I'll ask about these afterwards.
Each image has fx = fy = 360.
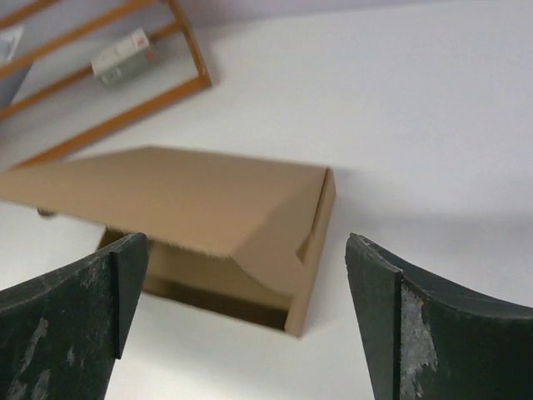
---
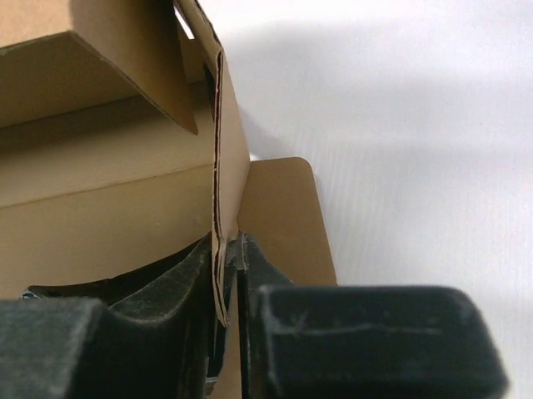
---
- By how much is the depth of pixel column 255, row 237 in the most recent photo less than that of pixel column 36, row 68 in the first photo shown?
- 50.6 centimetres.
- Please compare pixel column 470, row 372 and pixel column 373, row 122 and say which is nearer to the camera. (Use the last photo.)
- Pixel column 470, row 372.
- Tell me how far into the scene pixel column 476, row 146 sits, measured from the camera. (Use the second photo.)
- 24.6 centimetres.
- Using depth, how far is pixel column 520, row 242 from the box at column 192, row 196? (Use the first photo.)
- 33.9 centimetres.
